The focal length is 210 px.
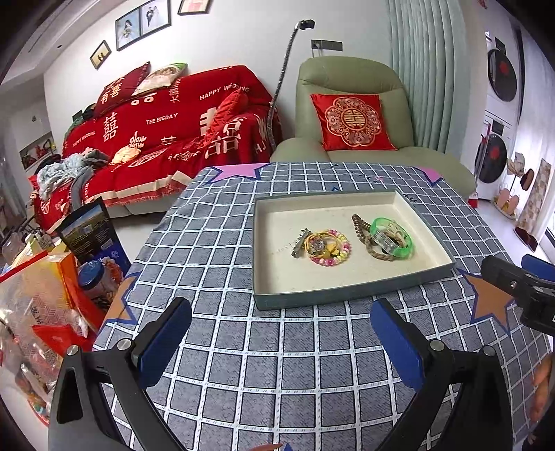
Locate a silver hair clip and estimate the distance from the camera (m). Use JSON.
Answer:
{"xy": [301, 243], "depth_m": 0.316}

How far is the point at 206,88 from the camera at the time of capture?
1.233 meters

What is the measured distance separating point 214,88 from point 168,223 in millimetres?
1374

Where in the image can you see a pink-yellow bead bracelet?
(330,248)

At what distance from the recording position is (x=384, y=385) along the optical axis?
16.3 centimetres

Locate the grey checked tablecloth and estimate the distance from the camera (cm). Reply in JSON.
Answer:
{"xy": [264, 375], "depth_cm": 18.7}

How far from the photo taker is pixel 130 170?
1048mm

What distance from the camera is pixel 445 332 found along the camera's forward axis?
0.190 m

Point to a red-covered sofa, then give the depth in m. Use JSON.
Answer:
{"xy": [167, 132], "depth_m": 1.352}

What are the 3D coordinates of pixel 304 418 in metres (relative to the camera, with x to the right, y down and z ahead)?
(0.024, 0.172, 0.148)

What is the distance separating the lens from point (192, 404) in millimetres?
157

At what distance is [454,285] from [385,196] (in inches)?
8.90

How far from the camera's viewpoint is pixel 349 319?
0.229 meters

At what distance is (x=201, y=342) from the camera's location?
0.216 meters

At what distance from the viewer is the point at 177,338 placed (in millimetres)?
85

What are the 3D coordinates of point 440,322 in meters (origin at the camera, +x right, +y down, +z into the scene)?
(0.207, 0.110, 0.202)

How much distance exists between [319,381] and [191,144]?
52.54 inches

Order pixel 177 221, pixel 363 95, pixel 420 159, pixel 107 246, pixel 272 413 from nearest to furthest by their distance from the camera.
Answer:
pixel 272 413, pixel 177 221, pixel 107 246, pixel 420 159, pixel 363 95

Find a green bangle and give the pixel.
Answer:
[392,238]

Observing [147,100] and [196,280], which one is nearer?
[196,280]

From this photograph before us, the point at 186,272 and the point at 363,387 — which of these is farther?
the point at 186,272

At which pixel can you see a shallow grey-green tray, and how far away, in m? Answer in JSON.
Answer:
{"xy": [347, 295], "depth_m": 0.238}

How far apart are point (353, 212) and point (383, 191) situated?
79 mm
